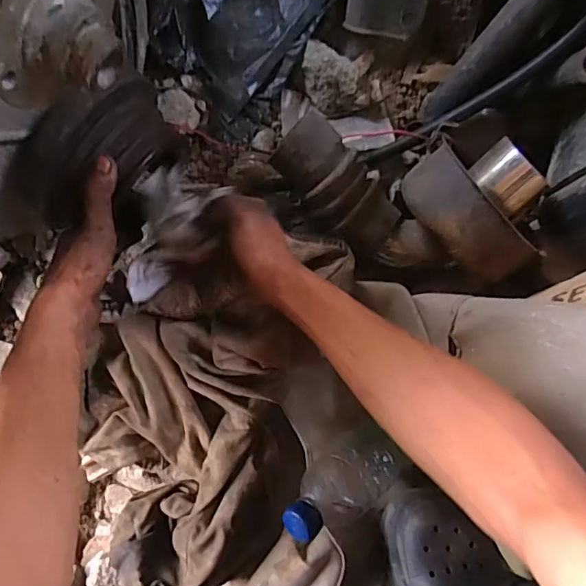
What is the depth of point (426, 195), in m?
0.486
